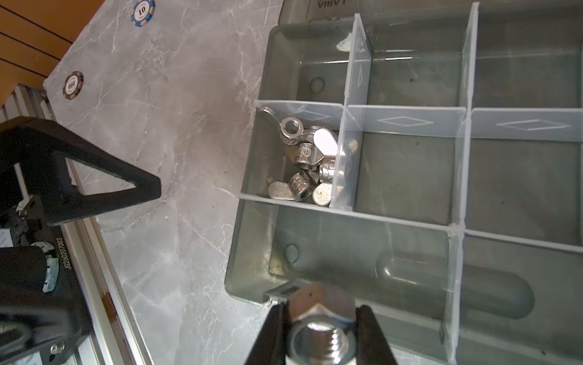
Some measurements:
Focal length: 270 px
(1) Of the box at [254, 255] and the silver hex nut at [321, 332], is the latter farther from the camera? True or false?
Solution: false
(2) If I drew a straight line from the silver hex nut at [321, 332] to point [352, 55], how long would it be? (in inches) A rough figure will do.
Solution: Best guess: 6 inches.
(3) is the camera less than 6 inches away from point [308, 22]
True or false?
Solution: false
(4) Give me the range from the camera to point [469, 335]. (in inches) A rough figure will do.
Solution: Looks like 7 inches.
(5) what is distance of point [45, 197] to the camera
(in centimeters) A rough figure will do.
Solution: It's 19 centimeters away.
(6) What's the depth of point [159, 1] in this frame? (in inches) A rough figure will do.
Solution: It's about 15 inches away.
